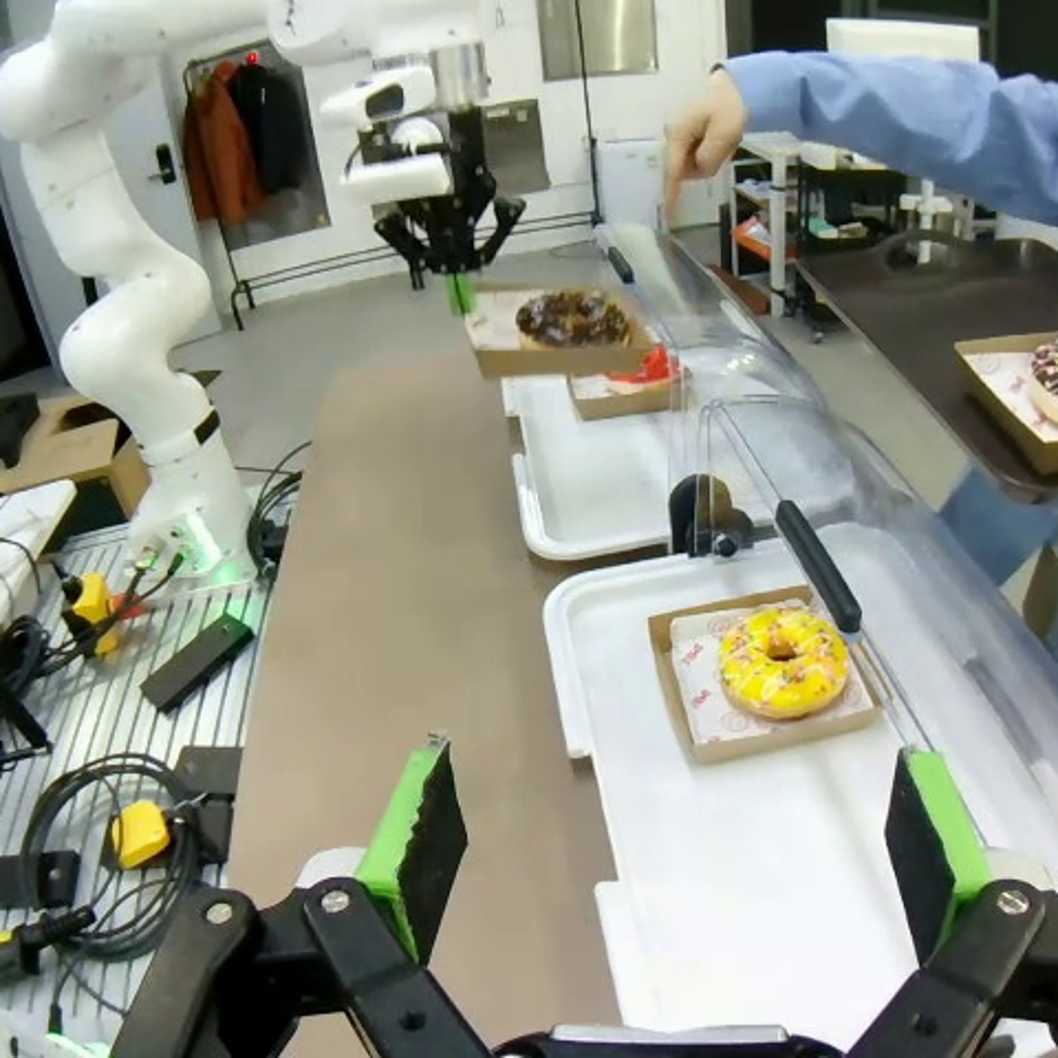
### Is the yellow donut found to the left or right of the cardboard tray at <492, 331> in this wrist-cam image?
Right

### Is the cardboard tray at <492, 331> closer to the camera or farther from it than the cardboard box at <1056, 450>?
Farther

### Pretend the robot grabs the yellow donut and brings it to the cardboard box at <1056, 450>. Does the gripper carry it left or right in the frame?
Right

